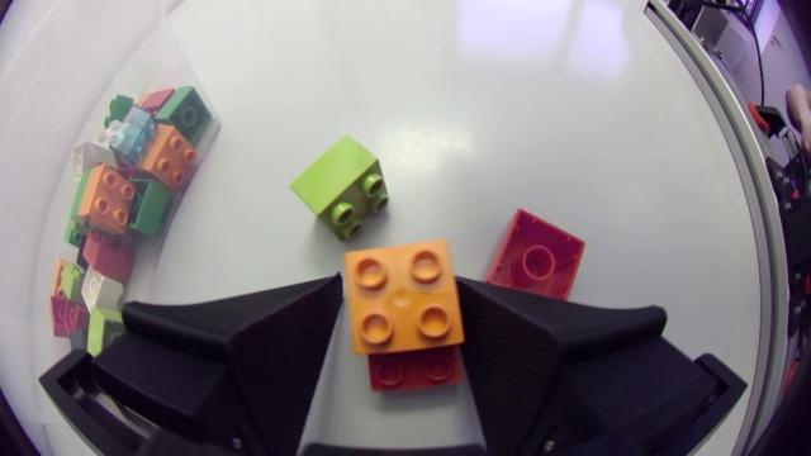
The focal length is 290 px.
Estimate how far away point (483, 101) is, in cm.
15.4
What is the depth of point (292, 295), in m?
0.068
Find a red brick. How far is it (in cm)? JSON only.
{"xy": [536, 255], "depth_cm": 9.8}
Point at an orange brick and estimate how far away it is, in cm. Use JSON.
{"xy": [402, 298], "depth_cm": 7.7}
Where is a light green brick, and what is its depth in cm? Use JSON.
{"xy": [342, 186], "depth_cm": 10.4}
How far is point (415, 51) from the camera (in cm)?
17.8
